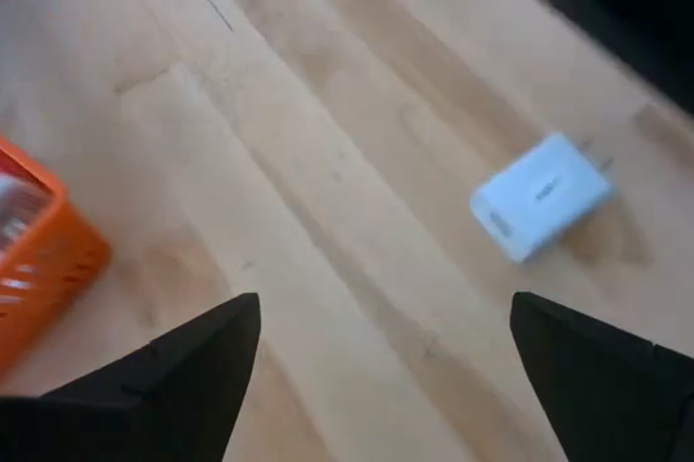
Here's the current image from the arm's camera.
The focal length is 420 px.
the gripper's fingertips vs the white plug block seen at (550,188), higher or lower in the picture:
Lower
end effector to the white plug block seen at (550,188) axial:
70 mm
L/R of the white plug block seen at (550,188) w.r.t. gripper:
Right
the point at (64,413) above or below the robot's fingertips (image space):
Below
